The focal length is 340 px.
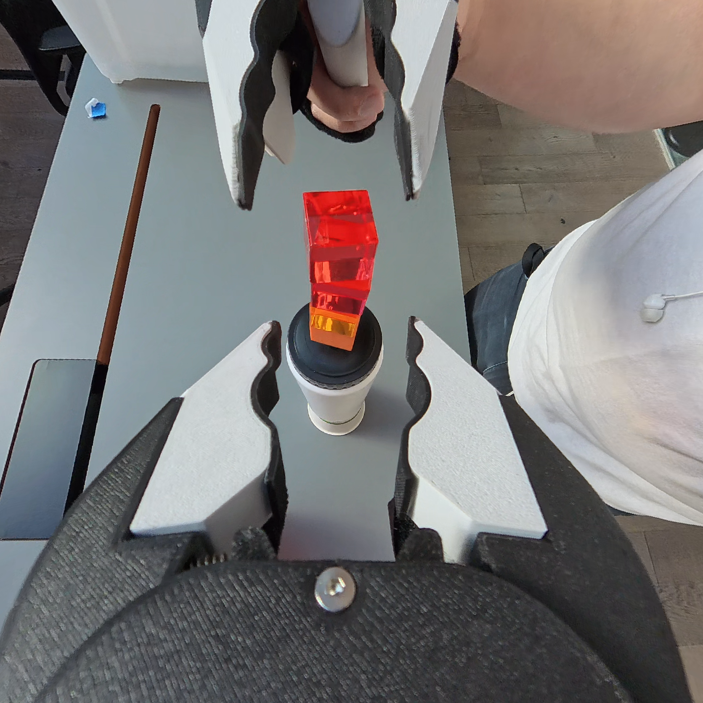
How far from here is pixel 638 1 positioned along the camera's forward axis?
21.2 centimetres

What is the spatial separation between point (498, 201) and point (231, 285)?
1463 millimetres

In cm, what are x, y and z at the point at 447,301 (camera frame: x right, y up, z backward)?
(16.5, 8.8, -58.6)

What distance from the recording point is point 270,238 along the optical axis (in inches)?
23.83

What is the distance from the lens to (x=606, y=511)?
65mm

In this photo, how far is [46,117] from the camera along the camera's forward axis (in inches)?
62.77

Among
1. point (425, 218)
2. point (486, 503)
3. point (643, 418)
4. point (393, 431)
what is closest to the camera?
point (486, 503)

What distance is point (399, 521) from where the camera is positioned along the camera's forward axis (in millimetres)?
485

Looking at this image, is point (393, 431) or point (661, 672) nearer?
point (661, 672)

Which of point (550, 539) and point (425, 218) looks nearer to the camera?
point (550, 539)

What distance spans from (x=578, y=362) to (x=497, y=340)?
201mm

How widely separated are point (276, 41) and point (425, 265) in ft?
1.639

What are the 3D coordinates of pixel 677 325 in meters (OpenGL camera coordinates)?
(0.221, 0.018, -0.233)

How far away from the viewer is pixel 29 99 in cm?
162.2

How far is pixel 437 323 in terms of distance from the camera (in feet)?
1.881

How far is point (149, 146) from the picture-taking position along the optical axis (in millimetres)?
652

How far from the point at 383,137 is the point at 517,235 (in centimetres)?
109.1

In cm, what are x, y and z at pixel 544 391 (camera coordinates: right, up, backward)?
(21.9, -4.5, -38.7)

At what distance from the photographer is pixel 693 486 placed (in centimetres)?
26.7

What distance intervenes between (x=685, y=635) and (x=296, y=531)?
4.872ft

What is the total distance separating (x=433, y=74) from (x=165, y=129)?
760 mm

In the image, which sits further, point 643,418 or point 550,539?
point 643,418

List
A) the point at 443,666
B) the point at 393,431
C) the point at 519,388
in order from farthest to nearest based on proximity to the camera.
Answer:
the point at 393,431, the point at 519,388, the point at 443,666
